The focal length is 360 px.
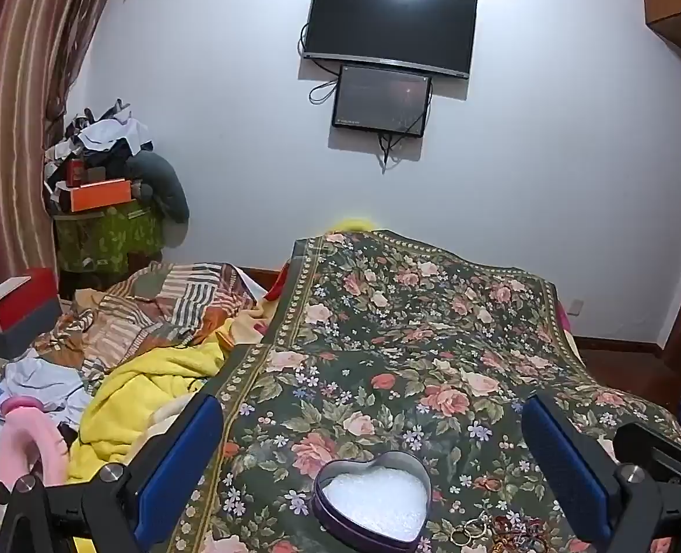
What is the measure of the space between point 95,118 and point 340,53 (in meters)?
1.241

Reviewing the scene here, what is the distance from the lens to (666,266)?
4.994ft

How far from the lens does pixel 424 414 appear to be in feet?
1.190

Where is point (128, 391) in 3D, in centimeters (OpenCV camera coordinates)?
(-29.7, 15.3, 41.5)

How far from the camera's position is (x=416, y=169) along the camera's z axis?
1536mm

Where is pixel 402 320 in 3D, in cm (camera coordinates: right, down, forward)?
(12.9, 9.0, 73.4)

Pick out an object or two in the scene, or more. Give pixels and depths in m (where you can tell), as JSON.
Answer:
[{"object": "crumpled yellow blanket", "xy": [139, 404], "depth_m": 0.400}, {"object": "floral bedspread", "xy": [430, 328], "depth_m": 0.676}, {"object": "rings", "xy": [469, 532]}, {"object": "heart-shaped tin", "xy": [373, 503], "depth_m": 0.248}]

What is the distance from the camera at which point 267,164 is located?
1584 mm

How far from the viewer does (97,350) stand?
645 millimetres

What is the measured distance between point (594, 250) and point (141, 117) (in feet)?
8.146

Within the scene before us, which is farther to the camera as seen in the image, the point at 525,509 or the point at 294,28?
the point at 294,28

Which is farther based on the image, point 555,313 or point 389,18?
point 389,18

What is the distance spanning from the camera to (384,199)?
1.597m

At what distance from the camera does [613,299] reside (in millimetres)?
1643

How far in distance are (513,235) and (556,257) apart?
0.287 metres

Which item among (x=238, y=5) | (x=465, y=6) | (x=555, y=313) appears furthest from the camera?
(x=238, y=5)

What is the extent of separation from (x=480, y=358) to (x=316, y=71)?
141.6 cm

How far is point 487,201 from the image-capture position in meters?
1.551
